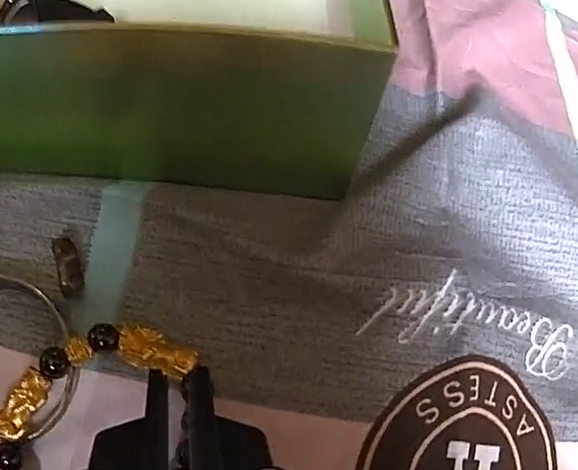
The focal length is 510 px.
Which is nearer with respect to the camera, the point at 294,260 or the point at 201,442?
the point at 201,442

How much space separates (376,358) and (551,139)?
0.149 meters

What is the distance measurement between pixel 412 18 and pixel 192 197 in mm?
162

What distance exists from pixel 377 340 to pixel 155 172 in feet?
0.312

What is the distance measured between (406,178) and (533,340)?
0.077m

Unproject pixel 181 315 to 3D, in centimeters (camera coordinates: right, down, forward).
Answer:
(-3.4, 2.6, 16.0)

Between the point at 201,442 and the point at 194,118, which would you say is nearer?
the point at 201,442

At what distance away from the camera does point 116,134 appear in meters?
0.156

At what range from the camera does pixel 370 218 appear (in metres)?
0.176

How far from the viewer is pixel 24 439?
0.130 metres

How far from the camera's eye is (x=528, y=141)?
0.202m

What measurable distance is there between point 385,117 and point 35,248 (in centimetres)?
15.0

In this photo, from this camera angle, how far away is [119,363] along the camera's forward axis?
0.149 metres

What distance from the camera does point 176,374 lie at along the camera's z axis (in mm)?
142

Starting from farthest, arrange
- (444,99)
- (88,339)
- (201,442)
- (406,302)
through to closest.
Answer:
(444,99)
(406,302)
(88,339)
(201,442)

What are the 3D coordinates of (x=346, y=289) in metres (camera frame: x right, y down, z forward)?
(0.019, 0.017, 0.161)

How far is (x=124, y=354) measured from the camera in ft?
0.470

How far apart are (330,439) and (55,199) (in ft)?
0.412

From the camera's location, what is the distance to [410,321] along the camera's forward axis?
0.539ft

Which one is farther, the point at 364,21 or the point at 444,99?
the point at 444,99

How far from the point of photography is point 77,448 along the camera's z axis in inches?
5.26

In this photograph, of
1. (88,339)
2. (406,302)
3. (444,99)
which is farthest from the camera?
(444,99)

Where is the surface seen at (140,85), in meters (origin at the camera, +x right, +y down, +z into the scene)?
(-0.041, -0.043, 0.136)
